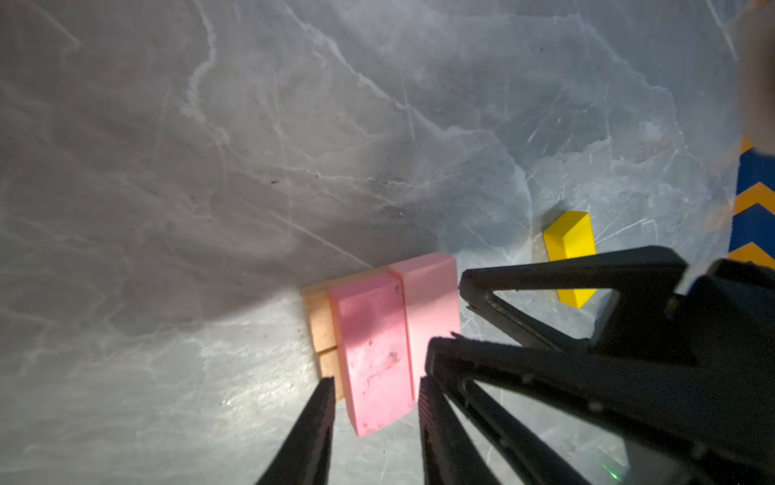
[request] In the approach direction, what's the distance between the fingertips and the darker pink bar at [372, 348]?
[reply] 2.1 cm
